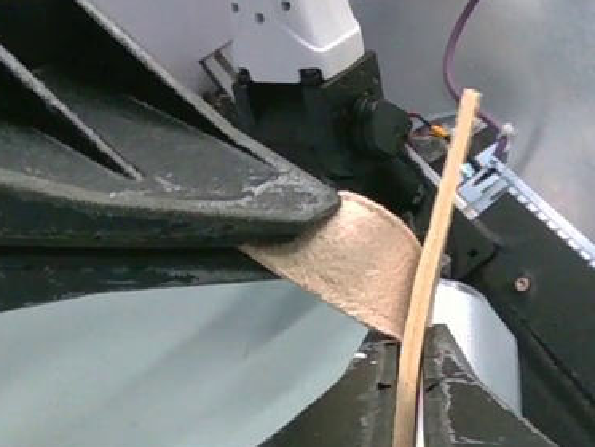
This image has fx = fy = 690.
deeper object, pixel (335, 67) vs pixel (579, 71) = pixel (579, 71)
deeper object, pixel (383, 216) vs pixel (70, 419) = pixel (70, 419)
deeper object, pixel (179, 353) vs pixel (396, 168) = pixel (179, 353)
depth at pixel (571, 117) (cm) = 49.4
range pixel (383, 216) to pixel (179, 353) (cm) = 41.8
